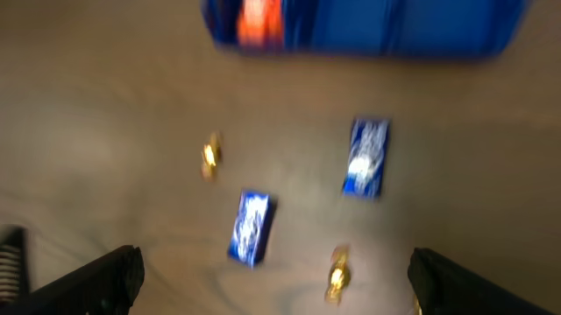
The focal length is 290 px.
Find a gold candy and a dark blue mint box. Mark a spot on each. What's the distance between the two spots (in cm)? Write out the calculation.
Gold candy: pixel (339, 272), depth ≈ 32.8 cm
Dark blue mint box: pixel (371, 129), depth ≈ 34.4 cm
Gap in the image plane ≈ 17.1 cm
Depth gap = 34.4 − 32.8 = 1.6 cm
Distance = √(gap in the image plane² + depth gap²) = √(17.1² + 1.6²) = 17.2 cm
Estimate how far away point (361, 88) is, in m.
0.377
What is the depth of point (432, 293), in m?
0.085
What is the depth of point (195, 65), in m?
0.502
